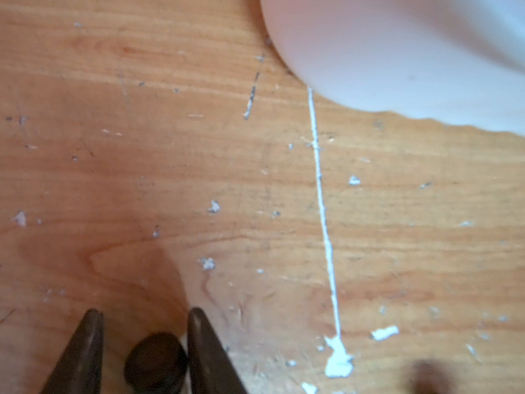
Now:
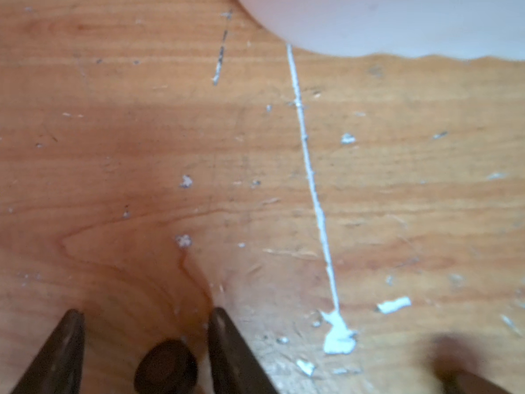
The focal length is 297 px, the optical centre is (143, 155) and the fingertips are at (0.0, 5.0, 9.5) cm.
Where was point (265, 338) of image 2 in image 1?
[275, 360]
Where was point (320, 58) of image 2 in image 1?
[336, 108]
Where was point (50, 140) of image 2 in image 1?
[86, 154]
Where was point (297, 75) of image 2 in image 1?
[316, 120]
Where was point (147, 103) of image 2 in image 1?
[183, 129]
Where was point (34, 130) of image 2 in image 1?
[71, 143]
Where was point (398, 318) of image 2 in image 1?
[388, 344]
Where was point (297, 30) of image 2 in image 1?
[328, 82]
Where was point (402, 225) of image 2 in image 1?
[393, 261]
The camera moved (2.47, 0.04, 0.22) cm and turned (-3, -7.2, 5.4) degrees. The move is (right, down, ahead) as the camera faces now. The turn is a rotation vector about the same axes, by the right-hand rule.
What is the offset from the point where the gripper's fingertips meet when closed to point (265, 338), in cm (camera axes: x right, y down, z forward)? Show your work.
Same point in image 1: (275, 360)
Lens distortion: small
With the camera's turn undone = (275, 360) rotated by (3, 7.2, -5.4) degrees = (336, 336)
Disparity in x = 336 - 265 = 71 px
Pixels from centre = 336 - 143 = 193 px
Depth = (focal length × move right - pixels from centre × move ahead) / disparity = (297 × 2.47 - 193 × 0.22) / 71 = (733.59 - 42.46) / 71 = 691.13 / 71 = 9.7 cm
Right of the camera ≈ 4.0 cm
Down from the camera ≈ 5.6 cm
From the fingertips = (right, down, depth) - fingertips = (4.0, 5.6, 9.7) - (0.0, 5.0, 9.5) = (4.0, 0.6, 0.2) cm
Would the fingertips close on that exact spot? maybe
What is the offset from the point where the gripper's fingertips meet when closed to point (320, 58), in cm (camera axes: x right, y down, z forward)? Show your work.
Same point in image 1: (336, 108)
Lens distortion: small
With the camera's turn undone = (336, 108) rotated by (3, 7.2, -5.4) degrees = (390, 65)
Disparity in x = 390 - 320 = 70 px
Pixels from centre = 390 - 143 = 247 px
Depth = (focal length × move right - pixels from centre × move ahead) / disparity = (297 × 2.47 - 247 × 0.22) / 70 = (733.59 - 54.34) / 70 = 679.25 / 70 = 9.7 cm
Right of the camera ≈ 5.8 cm
Down from the camera ≈ -2.9 cm
From the fingertips = (right, down, depth) - fingertips = (5.8, -2.9, 9.7) - (0.0, 5.0, 9.5) = (5.8, -7.9, 0.2) cm
Would the fingertips close on that exact spot? no
